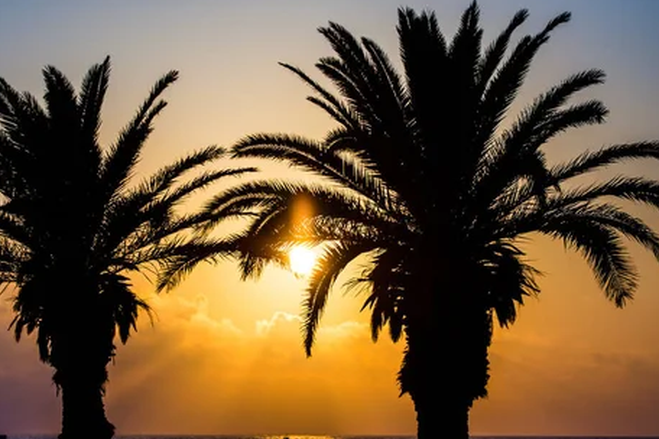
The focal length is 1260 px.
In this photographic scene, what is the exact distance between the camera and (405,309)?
84.1 feet

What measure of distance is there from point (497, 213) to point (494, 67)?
294 centimetres

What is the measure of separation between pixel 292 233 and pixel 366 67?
3657 millimetres

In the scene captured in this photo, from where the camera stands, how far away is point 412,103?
2522 cm

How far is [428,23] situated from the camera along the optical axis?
25.2m

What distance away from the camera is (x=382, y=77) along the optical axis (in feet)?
83.3

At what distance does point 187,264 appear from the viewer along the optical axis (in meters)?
27.9

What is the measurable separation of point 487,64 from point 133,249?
29.3 feet

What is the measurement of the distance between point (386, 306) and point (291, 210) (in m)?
3.04

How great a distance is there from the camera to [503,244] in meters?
25.8

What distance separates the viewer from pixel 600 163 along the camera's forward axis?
83.4 feet

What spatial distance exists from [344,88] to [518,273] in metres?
5.10

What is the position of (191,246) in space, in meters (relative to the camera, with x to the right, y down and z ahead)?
(-3.07, 0.59, 27.84)

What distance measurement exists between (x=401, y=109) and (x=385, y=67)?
958 millimetres

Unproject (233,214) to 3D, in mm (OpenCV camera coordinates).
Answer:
(-2050, -108, 26765)

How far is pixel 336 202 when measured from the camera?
2514 centimetres

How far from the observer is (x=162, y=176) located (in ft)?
93.1

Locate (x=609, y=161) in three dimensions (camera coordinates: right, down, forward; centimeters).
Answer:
(560, -117, 2535)
